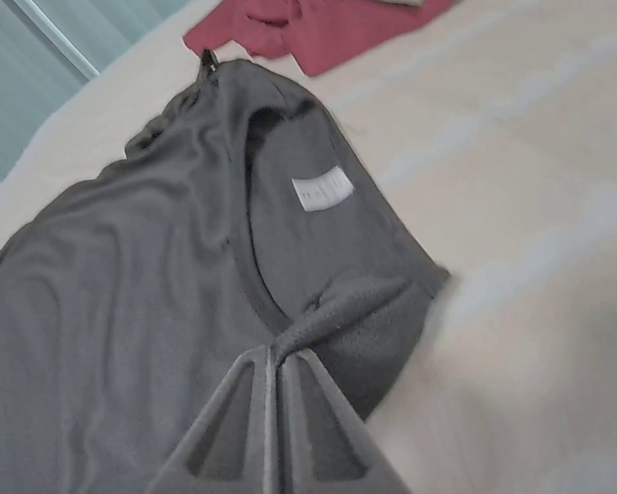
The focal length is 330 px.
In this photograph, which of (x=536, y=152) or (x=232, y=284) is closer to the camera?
(x=536, y=152)

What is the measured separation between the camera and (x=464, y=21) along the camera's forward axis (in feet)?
0.665

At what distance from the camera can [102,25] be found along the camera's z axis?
1.170m

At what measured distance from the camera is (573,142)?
5.11 inches

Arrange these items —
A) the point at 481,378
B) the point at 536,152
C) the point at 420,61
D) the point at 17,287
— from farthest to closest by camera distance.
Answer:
the point at 17,287 → the point at 420,61 → the point at 536,152 → the point at 481,378

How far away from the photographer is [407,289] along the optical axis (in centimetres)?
12.8

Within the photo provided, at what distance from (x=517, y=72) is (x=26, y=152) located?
4.901 feet

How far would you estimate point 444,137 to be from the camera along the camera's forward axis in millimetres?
167

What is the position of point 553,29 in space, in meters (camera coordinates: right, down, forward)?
(0.162, -0.127, 0.160)

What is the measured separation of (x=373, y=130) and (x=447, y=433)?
6.28 inches

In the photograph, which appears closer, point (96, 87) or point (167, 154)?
point (167, 154)

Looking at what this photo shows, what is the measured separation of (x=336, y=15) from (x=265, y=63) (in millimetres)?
120

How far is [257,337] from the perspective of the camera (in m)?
0.162

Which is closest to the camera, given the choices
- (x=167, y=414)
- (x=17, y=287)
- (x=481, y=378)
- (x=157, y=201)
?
(x=481, y=378)

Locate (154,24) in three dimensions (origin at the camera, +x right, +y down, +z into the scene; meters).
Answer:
(-0.707, -1.013, 1.233)

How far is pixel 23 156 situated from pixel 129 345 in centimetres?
134.4

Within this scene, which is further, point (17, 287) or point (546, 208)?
point (17, 287)

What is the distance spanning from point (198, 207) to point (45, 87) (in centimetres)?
188.0

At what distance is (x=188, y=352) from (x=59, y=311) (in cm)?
17.3

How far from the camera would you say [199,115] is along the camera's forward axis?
0.286 meters

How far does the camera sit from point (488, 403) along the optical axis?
0.107m

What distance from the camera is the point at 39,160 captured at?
2.414ft

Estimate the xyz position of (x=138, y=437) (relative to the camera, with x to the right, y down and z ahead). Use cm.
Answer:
(-9.0, 11.0, 16.5)
